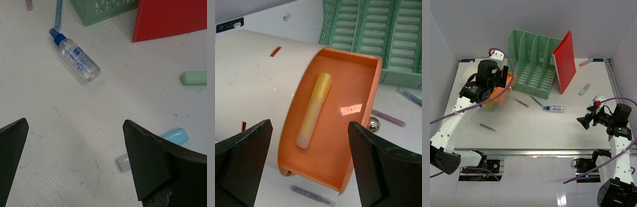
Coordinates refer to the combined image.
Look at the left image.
Prompt: What's the spacing between the jaw tips and the blue-capped marker near column 172, row 137, in centimetres? A rough figure will do. Leave out the unit.
Response: 19

